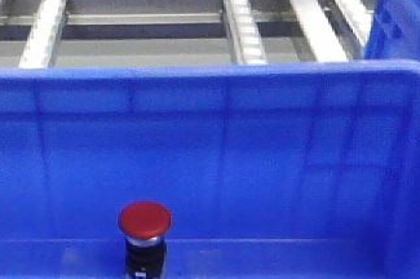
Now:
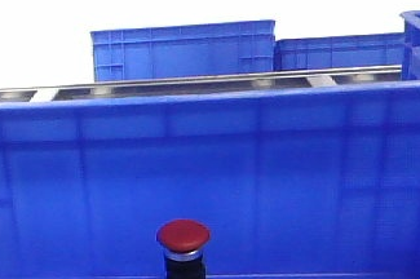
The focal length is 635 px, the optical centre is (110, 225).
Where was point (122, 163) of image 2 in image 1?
[82, 135]
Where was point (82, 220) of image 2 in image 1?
[41, 188]
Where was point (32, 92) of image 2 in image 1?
out of view
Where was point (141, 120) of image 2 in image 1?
[103, 94]
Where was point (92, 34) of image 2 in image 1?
out of view
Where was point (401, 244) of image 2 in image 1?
[358, 216]
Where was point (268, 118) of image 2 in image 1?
[236, 95]
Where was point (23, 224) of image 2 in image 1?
out of view
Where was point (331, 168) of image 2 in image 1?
[297, 145]
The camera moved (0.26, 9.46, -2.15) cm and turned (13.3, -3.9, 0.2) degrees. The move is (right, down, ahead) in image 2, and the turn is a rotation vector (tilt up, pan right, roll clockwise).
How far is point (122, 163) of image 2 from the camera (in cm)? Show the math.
Match in image 1: (82, 135)
Lens distortion: small
Without the rotation = (82, 135) rotated by (-13.3, 3.9, -0.2) degrees = (125, 283)
Shift in y = 283 - 163 = 120 px
Pixels from centre = 283 - 225 = 58 px
Depth = (focal length * move down - pixels from centre * move ahead) / shift = (635 * 9.46 - 58 * (-2.15)) / 120 = (6007.1 - (-124.7)) / 120 = 6131.8 / 120 = 51.1 cm
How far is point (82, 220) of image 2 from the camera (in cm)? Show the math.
Match in image 1: (41, 188)
Lens distortion: small
Without the rotation = (41, 188) rotated by (-13.3, 3.9, -0.2) degrees = (84, 337)
Shift in y = 337 - 220 = 117 px
Pixels from centre = 337 - 225 = 112 px
Depth = (focal length * move down - pixels from centre * move ahead) / shift = (635 * 9.46 - 112 * (-2.15)) / 117 = (6007.1 - (-240.8)) / 117 = 6247.9 / 117 = 53.4 cm
